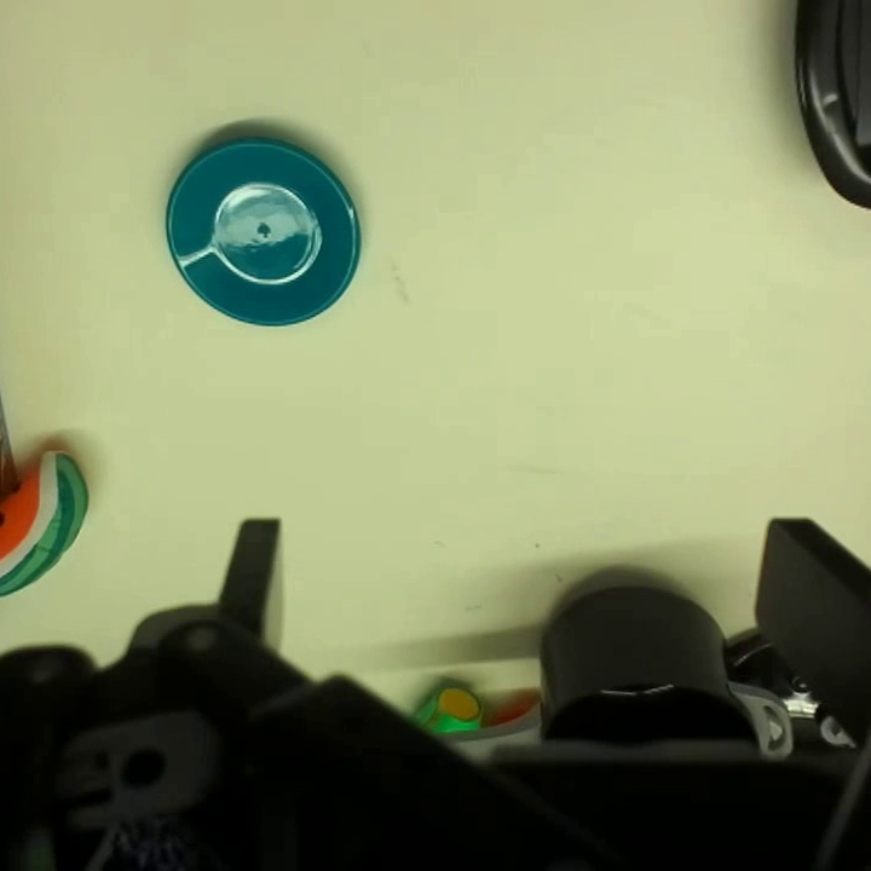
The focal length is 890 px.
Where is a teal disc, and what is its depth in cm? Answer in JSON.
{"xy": [259, 215], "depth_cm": 44.7}
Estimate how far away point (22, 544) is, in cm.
52.4
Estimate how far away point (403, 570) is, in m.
0.561
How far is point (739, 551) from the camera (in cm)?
52.4
